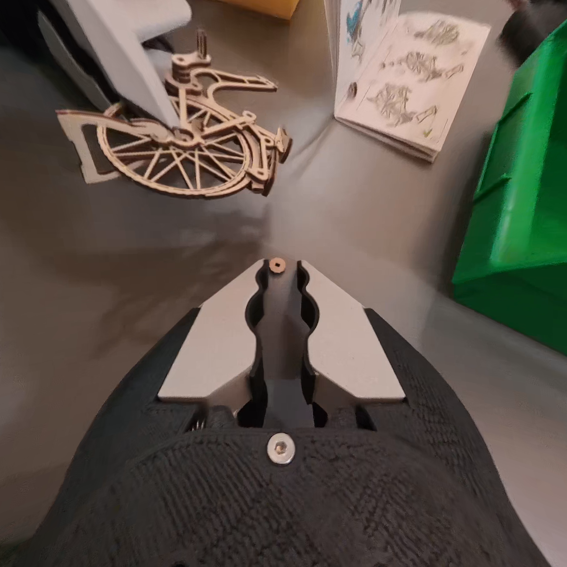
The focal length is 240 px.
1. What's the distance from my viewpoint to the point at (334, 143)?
Looks like 7.5 inches.
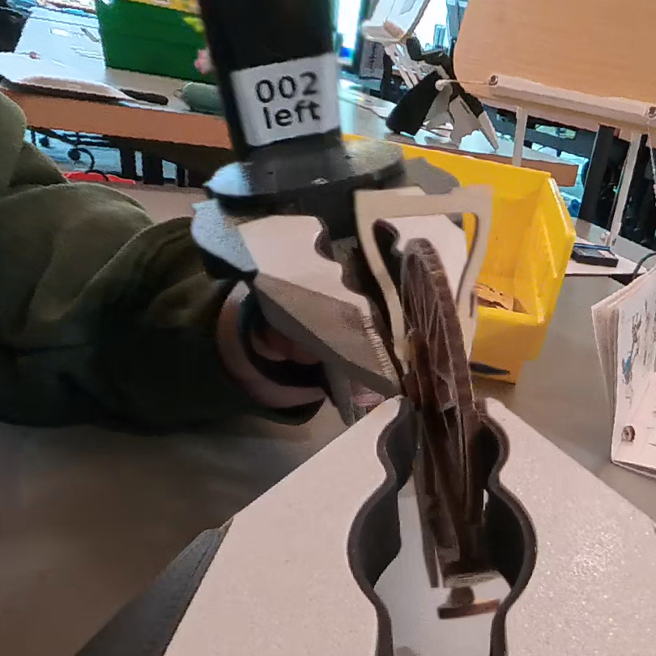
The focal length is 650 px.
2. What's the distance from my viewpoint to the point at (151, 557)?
Looks like 9.9 inches.
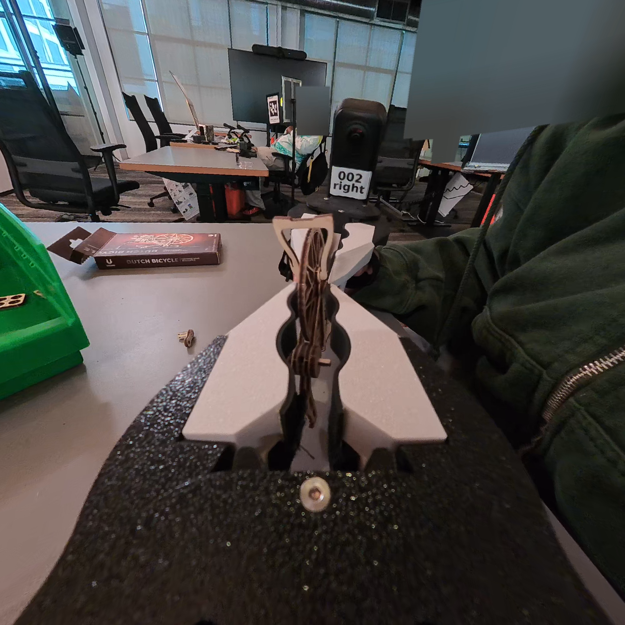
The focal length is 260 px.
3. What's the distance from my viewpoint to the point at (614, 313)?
Looks like 4.9 inches.
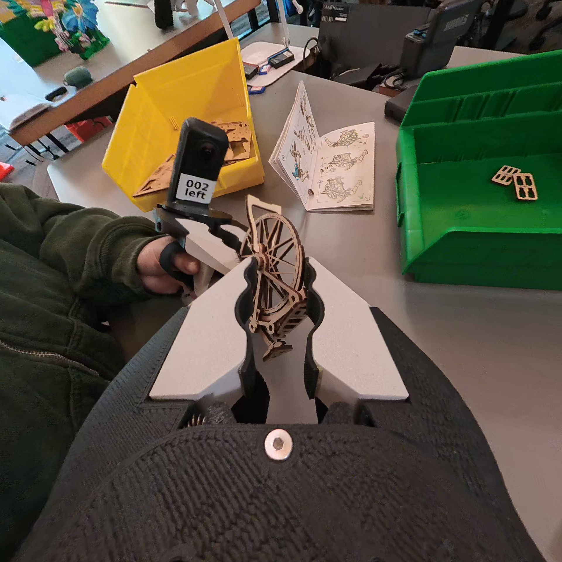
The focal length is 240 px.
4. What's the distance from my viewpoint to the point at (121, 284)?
Looks like 10.8 inches.
